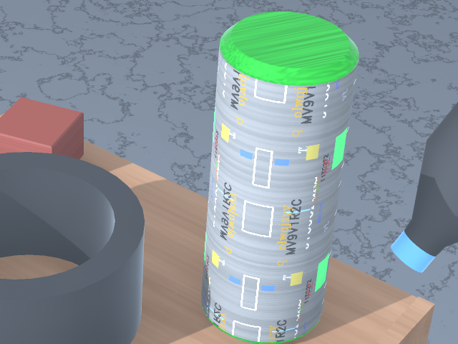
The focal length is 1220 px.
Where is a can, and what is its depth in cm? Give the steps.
Location: (275, 173)
Edge pixels: (210, 172), (340, 182)
Size in the image = sqrt((340 - 210)^2 + (182 - 172)^2) = 130 px
True size: about 5.1 cm
Distance from the camera = focal length * true size / size in the image = 1220 * 5.1 / 130 = 47.9 cm
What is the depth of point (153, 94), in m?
2.907
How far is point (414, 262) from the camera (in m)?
0.888
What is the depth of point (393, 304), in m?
0.545
